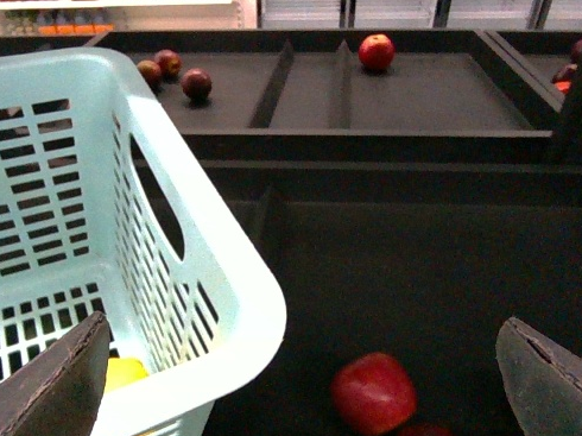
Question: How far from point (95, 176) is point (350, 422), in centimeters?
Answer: 32.0 cm.

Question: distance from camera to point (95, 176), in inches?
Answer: 14.6 in.

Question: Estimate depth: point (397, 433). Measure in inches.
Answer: 17.7 in.

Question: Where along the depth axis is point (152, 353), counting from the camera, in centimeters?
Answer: 34.8 cm.

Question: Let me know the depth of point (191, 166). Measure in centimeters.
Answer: 24.9 cm.

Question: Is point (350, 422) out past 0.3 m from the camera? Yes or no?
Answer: Yes.

